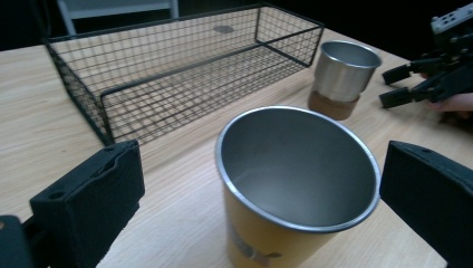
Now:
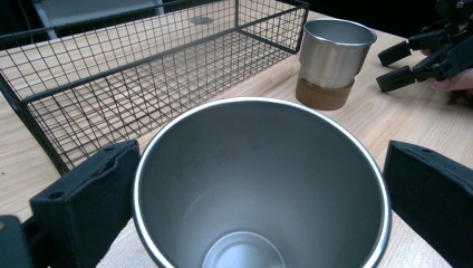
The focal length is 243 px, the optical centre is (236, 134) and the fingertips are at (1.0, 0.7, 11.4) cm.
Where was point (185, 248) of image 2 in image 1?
[230, 212]
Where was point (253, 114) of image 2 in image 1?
[284, 119]
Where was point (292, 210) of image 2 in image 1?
[309, 193]
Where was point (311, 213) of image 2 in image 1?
[324, 195]
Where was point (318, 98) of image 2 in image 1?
[328, 109]
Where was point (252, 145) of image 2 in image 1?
[281, 142]
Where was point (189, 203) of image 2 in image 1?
[233, 180]
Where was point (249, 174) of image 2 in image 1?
[278, 163]
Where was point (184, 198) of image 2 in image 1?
[232, 175]
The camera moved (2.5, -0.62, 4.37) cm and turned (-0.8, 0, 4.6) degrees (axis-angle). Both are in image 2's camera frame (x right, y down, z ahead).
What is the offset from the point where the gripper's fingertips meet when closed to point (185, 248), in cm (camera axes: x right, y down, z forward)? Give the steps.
In image 1: (230, 212)
Lens distortion: small
Corrected for the turn = (230, 212) rotated by (0.8, 0, -4.6) degrees = (236, 209)
Shift in x = 236 - 185 = 51 px
Pixels from centre = 236 - 236 = 0 px
Depth = (focal length * move right - pixels from centre * move ahead) / shift = (243 * 2.5 - 0 * 4.37) / 51 = (607.5 - 0) / 51 = 607.5 / 51 = 11.9 cm
Right of the camera = (x - centre x) * depth / focal length = (185 - 236) * 11.9 / 243 = -2.5 cm
Down from the camera = (y - centre y) * depth / focal length = (248 - 134) * 11.9 / 243 = 5.6 cm
From the fingertips = (right, down, depth) - fingertips = (-2.5, 5.6, 11.9) - (1.0, 0.7, 11.4) = (-3.5, 4.9, 0.5) cm
Between the fingers? no
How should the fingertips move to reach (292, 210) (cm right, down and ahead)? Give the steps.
In image 1: (309, 193)
Lens distortion: small
Corrected for the turn = (309, 193) rotated by (0.8, 0, -4.6) degrees = (313, 183)
Shift in y = 183 - 210 = -27 px
Pixels from centre = 183 - 134 = 49 px
Depth = (focal length * move down - pixels from centre * move ahead) / shift = (243 * (-0.62) - 49 * 4.37) / (-27) = (-150.66 - 214.13) / (-27) = -364.79 / (-27) = 13.5 cm
Right of the camera = (x - centre x) * depth / focal length = (292 - 236) * 13.5 / 243 = 3.1 cm
Down from the camera = (y - centre y) * depth / focal length = (210 - 134) * 13.5 / 243 = 4.2 cm
From the fingertips = (right, down, depth) - fingertips = (3.1, 4.2, 13.5) - (1.0, 0.7, 11.4) = (2.1, 3.5, 2.1) cm
Between the fingers? no
